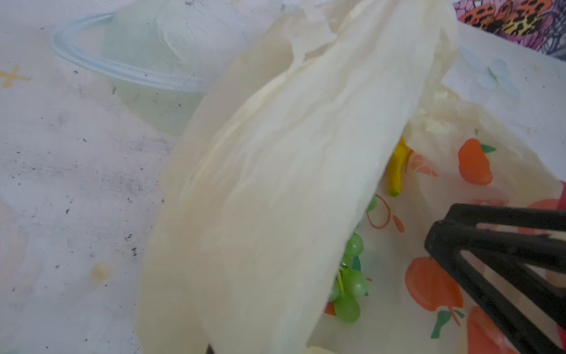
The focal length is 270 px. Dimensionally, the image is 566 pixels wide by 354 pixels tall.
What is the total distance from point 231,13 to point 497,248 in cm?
32.4

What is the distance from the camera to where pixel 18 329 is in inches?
5.66

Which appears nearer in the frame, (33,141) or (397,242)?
(33,141)

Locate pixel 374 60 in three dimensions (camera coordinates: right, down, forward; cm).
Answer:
(3.5, -4.4, 11.5)

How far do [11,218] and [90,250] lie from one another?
0.06 metres

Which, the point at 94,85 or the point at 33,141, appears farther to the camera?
the point at 94,85

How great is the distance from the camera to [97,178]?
19.1 cm

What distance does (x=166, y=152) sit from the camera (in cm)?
22.3

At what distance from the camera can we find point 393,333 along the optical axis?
0.812ft

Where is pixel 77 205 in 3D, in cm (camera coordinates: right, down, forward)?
(-15.1, 2.0, 17.9)

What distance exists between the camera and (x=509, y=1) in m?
0.54

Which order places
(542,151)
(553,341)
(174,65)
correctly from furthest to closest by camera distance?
1. (542,151)
2. (174,65)
3. (553,341)

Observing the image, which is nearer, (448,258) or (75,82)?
(448,258)

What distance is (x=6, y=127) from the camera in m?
0.17

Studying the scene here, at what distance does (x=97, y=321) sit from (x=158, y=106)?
0.543ft

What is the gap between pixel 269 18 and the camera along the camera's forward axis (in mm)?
347

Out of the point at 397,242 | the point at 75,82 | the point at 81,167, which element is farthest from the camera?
the point at 397,242

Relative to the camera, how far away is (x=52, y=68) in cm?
20.6

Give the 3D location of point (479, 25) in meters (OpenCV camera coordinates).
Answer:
(0.368, -0.273, 0.581)

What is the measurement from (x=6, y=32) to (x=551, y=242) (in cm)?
38.6

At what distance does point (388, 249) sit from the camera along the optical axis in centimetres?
27.8

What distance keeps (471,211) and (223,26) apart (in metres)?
0.29

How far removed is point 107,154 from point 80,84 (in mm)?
70
